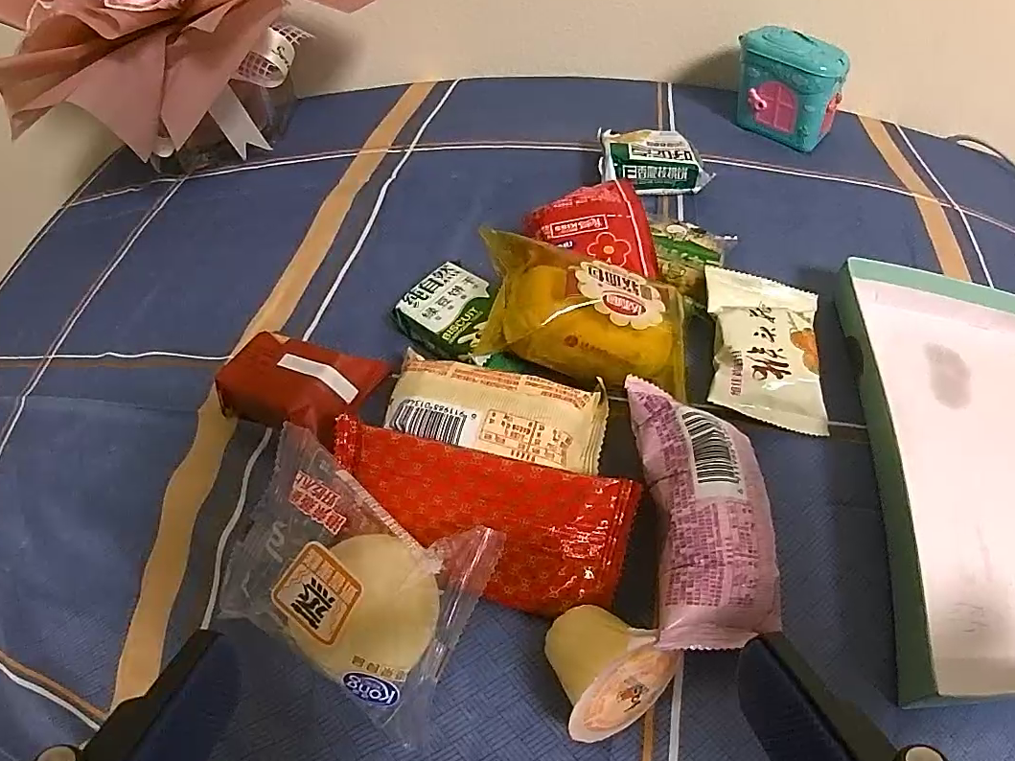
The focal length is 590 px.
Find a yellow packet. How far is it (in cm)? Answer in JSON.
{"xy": [570, 312], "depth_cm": 22.7}
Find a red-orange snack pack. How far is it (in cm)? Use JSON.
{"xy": [277, 382], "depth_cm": 26.6}
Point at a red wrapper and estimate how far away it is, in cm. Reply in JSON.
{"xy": [565, 525], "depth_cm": 21.3}
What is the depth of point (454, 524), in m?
0.215
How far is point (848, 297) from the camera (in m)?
0.257
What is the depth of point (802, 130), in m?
0.354
